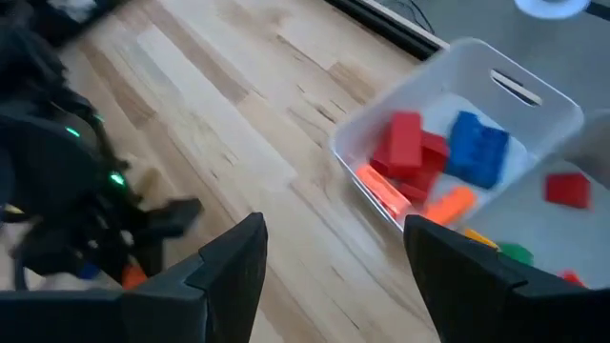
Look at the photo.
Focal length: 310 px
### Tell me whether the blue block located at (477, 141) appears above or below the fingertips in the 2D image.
above

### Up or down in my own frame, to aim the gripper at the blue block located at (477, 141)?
down

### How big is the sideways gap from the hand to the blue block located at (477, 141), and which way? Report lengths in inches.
6.6 in right

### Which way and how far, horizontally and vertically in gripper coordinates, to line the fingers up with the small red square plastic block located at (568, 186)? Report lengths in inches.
9.8 in right, then 2.5 in down

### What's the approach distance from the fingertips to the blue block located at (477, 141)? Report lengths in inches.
8.8 in

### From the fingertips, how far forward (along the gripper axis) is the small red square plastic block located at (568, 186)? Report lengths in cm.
18.8 cm

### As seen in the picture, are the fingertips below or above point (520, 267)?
above

